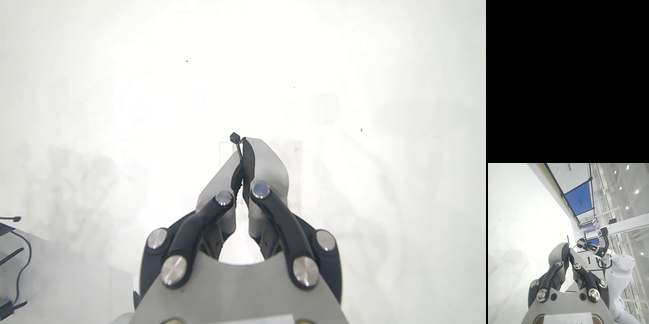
Input: the depth at point [637, 291], in centimetres? Answer in a sentence.
Output: The depth is 377.4cm.
Input: How far is point [497, 281] from me, looking through this camera, in centimetres? Tell me briefly.
Output: About 13.0cm.
Input: In this image, which is closer: point [515, 230] or point [595, 258]? Answer in a sentence.
Output: Point [515, 230] is nearer.
Input: What's the distance from my viewpoint to point [518, 282], in centimetres? Tell me briefly.
Output: Depth: 16.4cm.
Input: Where along the depth axis is point [494, 260], counting from the camera, in centimetres? Tell me briefly.
Output: Around 13.8cm.
Input: How far from point [595, 258] is point [494, 260], in centimetres? Tell me briefly.
Output: Looks like 126.8cm.
